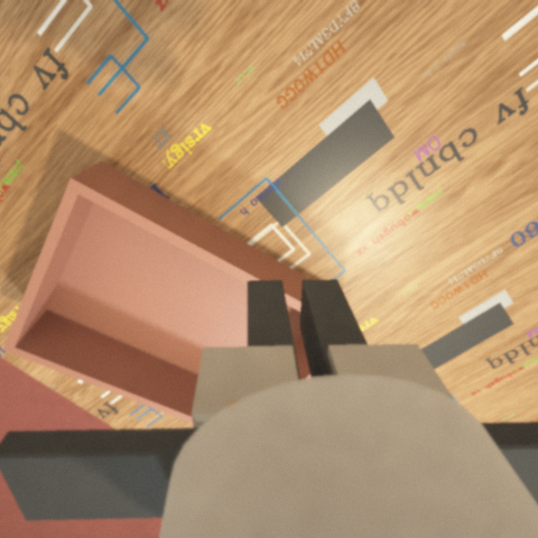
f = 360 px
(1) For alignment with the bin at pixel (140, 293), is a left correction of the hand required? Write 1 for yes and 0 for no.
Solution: 1
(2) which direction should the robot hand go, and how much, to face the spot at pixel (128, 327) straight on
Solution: Left by 13.5 cm; down by 14.1 cm
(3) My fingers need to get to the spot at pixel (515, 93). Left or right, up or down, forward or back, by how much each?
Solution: Right by 18.6 cm; up by 6.7 cm; forward by 18.4 cm
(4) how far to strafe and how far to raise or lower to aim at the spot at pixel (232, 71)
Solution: Left by 2.6 cm; up by 8.2 cm
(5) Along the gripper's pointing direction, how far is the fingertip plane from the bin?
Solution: ~17.8 cm
